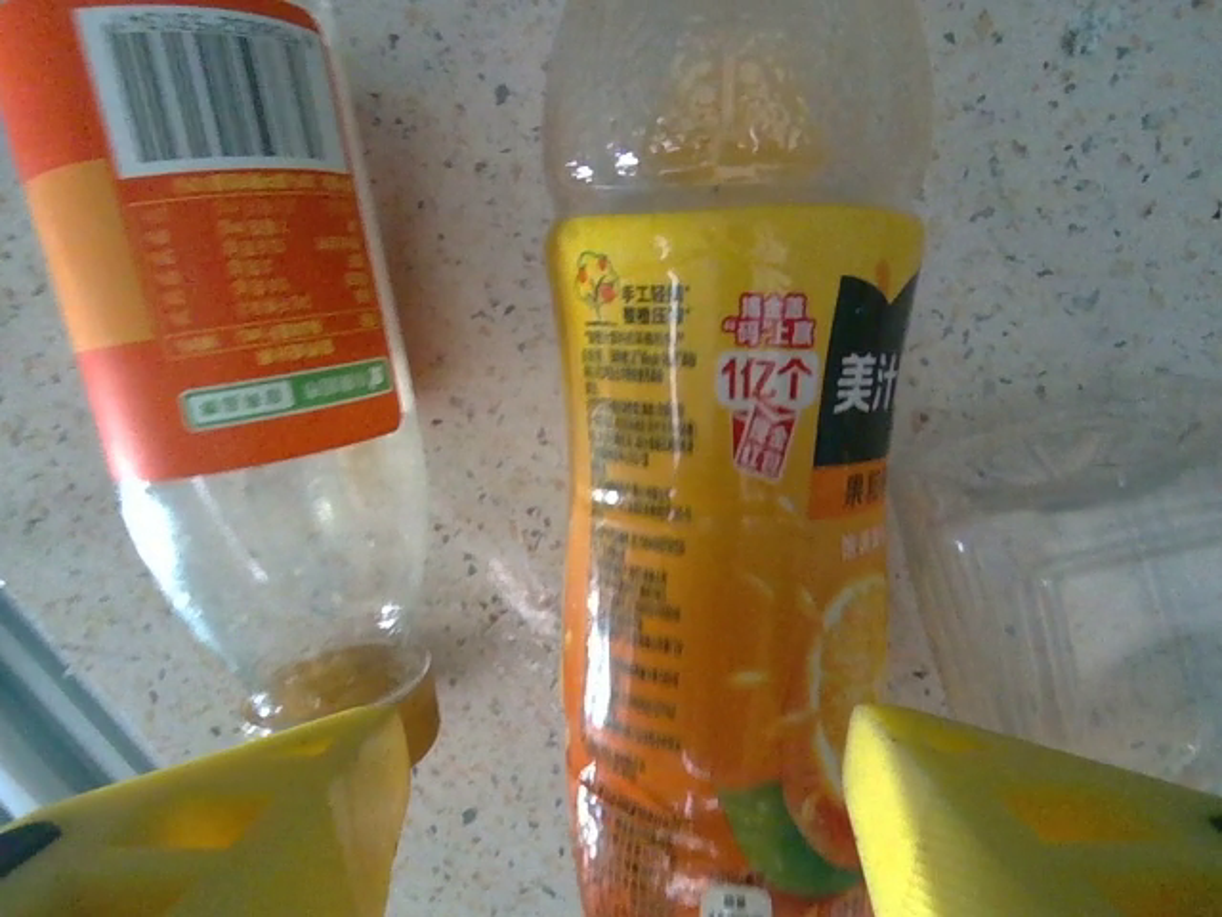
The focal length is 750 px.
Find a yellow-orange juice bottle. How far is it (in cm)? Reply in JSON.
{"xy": [726, 574], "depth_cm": 11.0}
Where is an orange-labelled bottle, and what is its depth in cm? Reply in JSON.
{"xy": [249, 287], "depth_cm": 12.2}
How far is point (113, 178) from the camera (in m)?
0.114
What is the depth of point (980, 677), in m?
0.165
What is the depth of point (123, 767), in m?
0.211
